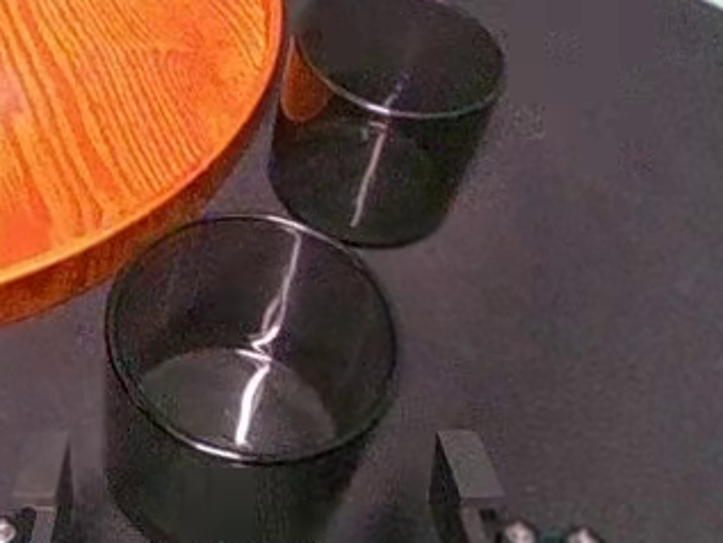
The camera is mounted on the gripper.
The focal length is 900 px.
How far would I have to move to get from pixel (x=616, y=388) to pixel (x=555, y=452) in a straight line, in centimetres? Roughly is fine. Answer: About 3 centimetres.
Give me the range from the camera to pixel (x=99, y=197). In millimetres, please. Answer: About 280 millimetres.
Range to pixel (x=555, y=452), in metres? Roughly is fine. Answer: About 0.26 metres.
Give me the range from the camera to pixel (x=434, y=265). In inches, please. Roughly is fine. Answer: About 12 inches.
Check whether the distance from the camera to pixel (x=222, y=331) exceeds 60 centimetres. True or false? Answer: False.
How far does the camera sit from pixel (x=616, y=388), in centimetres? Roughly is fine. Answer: About 28 centimetres.
